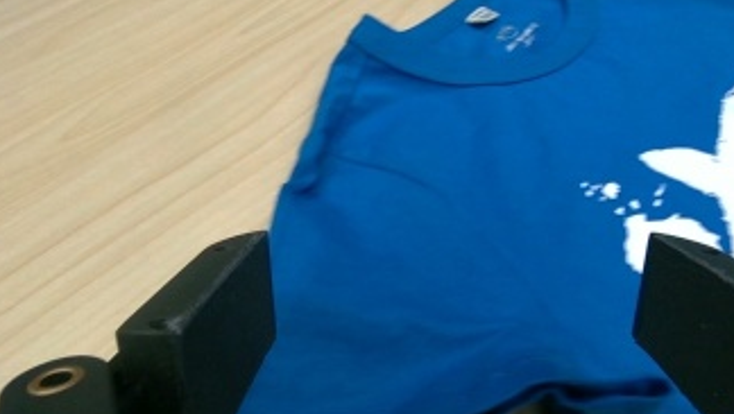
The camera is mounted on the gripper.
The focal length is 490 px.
**Question:** Which is the more faraway one, point (417, 369) or point (626, 399)?
**Answer:** Point (417, 369), by depth.

**Question:** How far is point (3, 360) located from point (318, 383), in cm?
**Answer:** About 10.2 cm, straight-line.

**Question:** For this image, determine the depth of point (318, 383). Use cm.
**Answer:** Somewhere near 14.9 cm.

**Question:** quick q: point (3, 360) under 8.4 cm from the cam?
**Answer:** no

**Question:** From the camera, how far is point (263, 193), in cm?
**Answer:** 20.0 cm.

**Question:** Estimate the true distance between point (504, 220) and point (626, 399). Use cm.
**Answer:** Roughly 8.5 cm in a straight line.

**Question:** is point (504, 220) closer than 28 cm to the camera
**Answer:** yes

